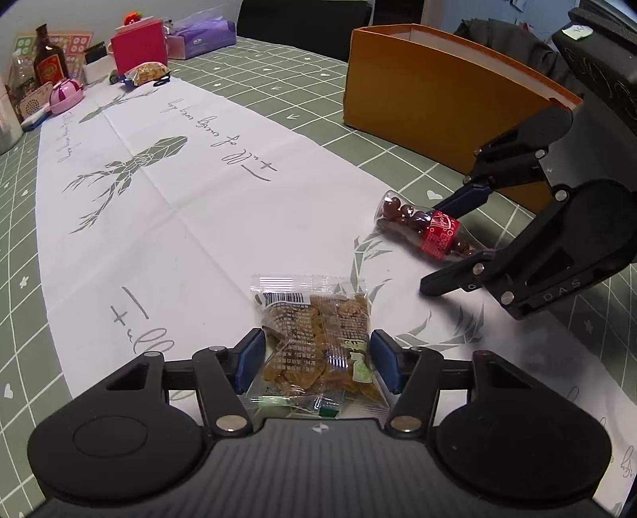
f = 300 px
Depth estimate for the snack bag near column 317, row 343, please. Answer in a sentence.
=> The depth is 13.7 centimeters.
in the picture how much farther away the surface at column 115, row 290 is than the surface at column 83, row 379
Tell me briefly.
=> About 4.0 centimeters further away.
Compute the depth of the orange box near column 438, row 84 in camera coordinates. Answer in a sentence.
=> Its depth is about 22.0 centimeters.
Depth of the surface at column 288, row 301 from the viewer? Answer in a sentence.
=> It's about 15.2 centimeters away.
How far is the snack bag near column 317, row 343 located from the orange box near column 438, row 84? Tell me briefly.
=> Looks like 24.6 centimeters.
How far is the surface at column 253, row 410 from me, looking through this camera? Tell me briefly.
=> 12.4 centimeters.
